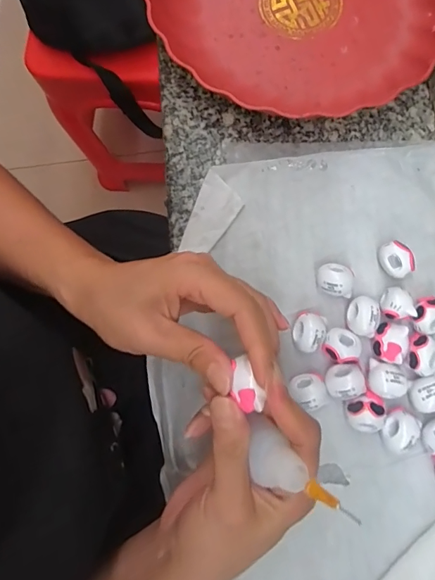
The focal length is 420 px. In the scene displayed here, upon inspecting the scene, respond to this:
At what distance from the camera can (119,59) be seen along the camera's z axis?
57.2 cm

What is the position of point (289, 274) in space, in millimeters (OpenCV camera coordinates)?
(53, -14, 302)

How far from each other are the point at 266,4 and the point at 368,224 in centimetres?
20.5

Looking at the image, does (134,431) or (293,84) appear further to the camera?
(134,431)

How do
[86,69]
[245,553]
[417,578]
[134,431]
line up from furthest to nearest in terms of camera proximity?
[86,69] → [134,431] → [417,578] → [245,553]

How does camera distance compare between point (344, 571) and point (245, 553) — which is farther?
point (344, 571)

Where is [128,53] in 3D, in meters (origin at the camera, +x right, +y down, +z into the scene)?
(-0.132, -0.345, 0.561)

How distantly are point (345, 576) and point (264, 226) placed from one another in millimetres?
224

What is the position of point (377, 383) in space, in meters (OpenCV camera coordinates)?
(0.105, 0.057, 0.280)

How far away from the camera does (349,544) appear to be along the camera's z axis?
0.298 metres

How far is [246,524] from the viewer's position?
232 millimetres

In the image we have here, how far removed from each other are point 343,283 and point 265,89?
0.165 meters

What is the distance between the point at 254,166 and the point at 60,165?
3.284ft

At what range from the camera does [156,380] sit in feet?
1.055

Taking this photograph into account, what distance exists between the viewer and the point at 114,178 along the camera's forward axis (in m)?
0.968

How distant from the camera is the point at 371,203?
0.294m

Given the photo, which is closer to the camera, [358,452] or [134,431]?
[358,452]

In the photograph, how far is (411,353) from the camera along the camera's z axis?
10.95 inches

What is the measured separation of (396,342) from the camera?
275 mm

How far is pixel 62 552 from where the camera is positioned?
0.261 m

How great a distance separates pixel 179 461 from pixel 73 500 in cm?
6.9

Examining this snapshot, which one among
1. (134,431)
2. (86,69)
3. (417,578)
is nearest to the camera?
(417,578)

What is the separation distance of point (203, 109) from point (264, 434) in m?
0.233
